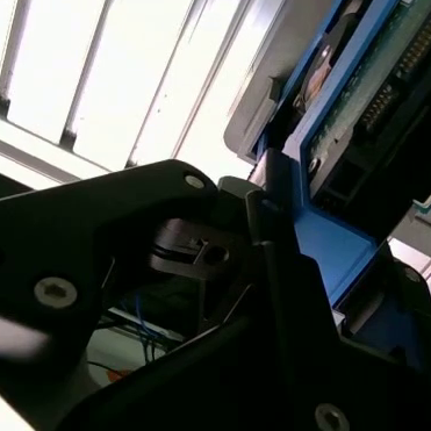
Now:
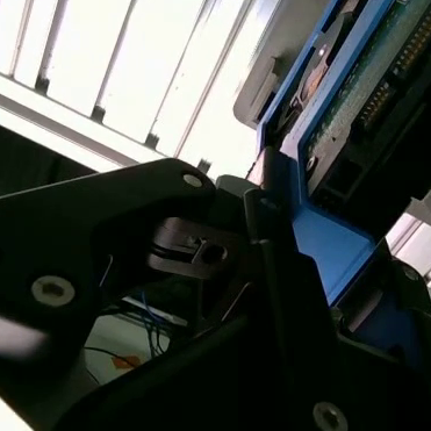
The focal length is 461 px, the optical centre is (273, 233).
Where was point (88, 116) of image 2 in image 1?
[56, 143]
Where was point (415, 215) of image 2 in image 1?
out of view
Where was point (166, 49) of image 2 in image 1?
[145, 66]
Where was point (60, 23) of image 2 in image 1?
[20, 36]
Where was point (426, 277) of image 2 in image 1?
out of view
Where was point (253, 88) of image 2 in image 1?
[247, 113]
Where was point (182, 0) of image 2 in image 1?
[163, 9]
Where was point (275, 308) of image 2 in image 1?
on the gripper
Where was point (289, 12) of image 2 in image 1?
[290, 24]
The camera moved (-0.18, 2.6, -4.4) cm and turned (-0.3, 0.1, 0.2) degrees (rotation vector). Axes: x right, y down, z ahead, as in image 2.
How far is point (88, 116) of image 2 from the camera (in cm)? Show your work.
Same point in image 1: (56, 143)
Lens distortion: small
With the camera's turn undone = (56, 143) rotated by (0.3, -0.1, -0.2) degrees = (54, 141)
Parallax in x = 54 - 88 = -34 px
Pixels from centre = 54 - 273 = -219 px
Depth = (focal length · move right - pixels from centre · move ahead) / parallax = (461 · (-0.18) - (-219) · (-4.4)) / (-34) = (-82.98 - 963.6) / (-34) = -1046.58 / (-34) = 30.8 cm
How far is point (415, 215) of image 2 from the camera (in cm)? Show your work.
Same point in image 1: out of view, so can't triangulate
Depth by eye ≈ 33.3 cm
